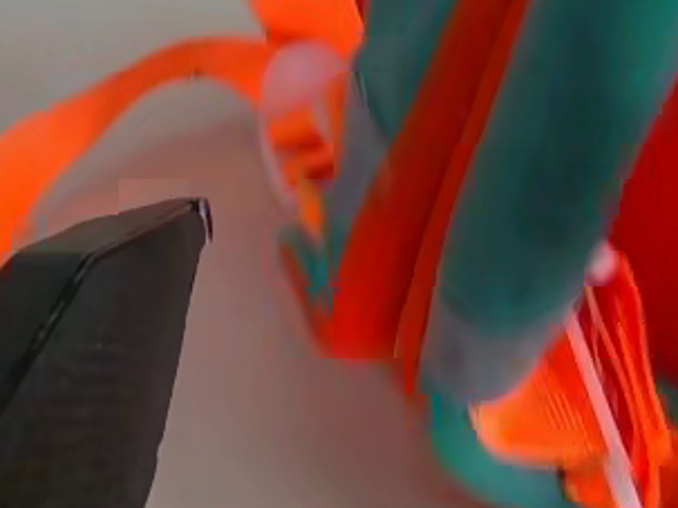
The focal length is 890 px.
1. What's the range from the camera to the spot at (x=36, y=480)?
6.9 centimeters.
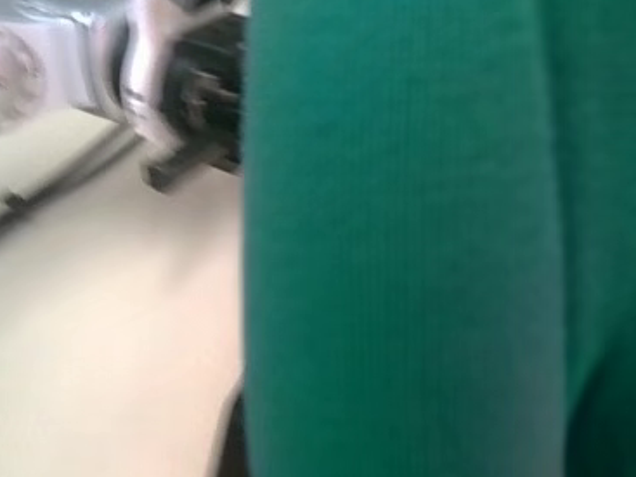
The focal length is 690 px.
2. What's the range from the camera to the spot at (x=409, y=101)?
5.0 centimeters.
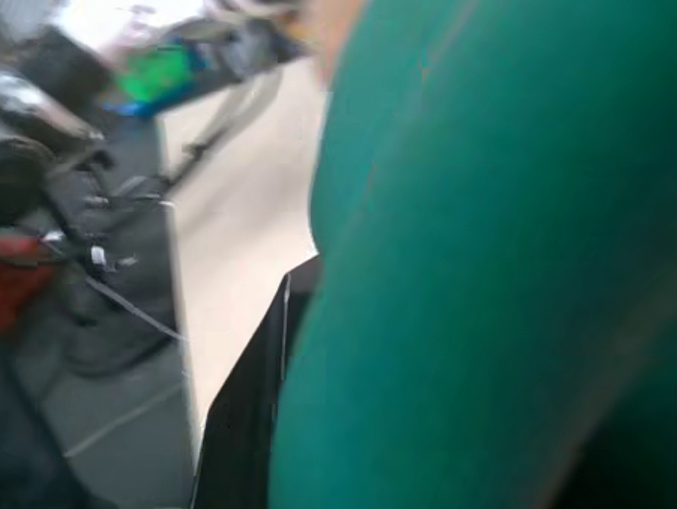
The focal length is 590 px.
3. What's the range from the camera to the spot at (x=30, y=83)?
37.3 centimeters.
